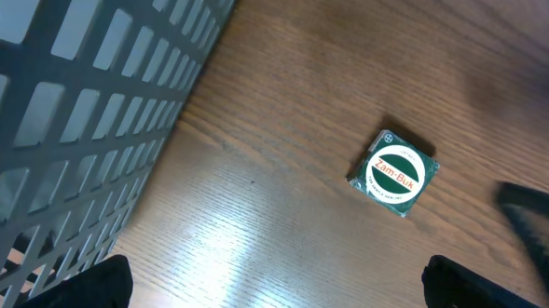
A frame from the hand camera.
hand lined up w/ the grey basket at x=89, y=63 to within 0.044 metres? No
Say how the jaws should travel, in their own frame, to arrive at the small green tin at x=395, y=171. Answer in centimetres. Right by 11.6 centimetres, down by 5.8 centimetres, forward by 18.7 centimetres
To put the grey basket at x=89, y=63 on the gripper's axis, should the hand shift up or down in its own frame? Up
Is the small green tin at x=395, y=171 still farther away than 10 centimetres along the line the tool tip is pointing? Yes
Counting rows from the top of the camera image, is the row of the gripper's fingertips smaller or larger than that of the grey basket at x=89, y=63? Larger
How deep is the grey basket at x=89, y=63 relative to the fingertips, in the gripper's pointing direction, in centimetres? Approximately 5.9 centimetres
